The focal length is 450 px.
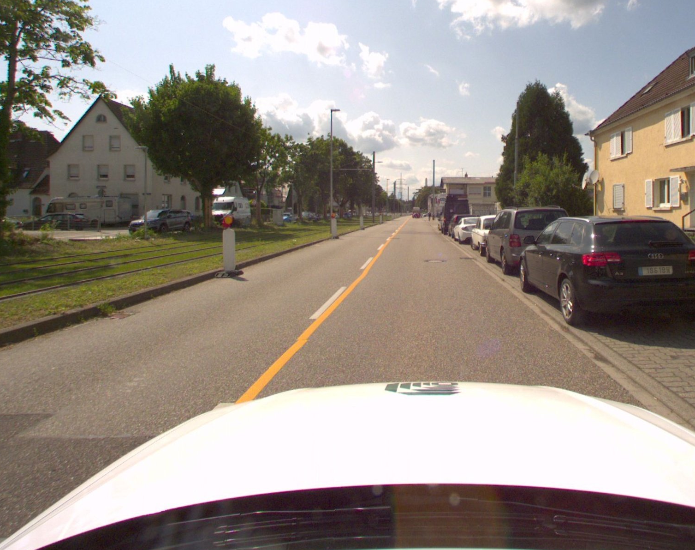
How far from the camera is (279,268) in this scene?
1339cm

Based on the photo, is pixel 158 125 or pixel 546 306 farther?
pixel 158 125

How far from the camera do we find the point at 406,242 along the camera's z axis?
23.0 m

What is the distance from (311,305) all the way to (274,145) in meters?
39.5

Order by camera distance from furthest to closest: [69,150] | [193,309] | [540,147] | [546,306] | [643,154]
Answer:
[69,150] → [540,147] → [643,154] → [193,309] → [546,306]

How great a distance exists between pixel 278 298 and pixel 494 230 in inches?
260

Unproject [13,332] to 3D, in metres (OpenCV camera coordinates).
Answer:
(-1.60, 0.25, 2.54)

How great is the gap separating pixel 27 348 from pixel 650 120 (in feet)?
78.1

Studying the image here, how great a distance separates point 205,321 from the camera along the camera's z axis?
7196mm

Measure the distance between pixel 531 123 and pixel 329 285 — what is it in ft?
112

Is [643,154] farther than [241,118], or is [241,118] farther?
[241,118]

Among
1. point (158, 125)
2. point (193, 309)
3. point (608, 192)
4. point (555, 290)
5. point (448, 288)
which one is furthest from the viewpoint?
point (158, 125)

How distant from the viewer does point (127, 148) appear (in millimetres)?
47057

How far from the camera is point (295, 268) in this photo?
13105 millimetres

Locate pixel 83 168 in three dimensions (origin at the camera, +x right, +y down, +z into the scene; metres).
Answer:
(-25.68, -10.71, 48.01)

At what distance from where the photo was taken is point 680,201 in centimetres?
1667

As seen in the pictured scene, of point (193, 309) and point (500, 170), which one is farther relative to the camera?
point (500, 170)

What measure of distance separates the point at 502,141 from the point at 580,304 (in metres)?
38.6

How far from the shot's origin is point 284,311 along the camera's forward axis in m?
7.61

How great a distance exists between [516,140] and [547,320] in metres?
33.8

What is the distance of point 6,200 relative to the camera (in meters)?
2.50

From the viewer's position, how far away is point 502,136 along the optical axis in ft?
130

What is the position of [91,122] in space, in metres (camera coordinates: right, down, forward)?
(-24.97, -15.17, 47.23)
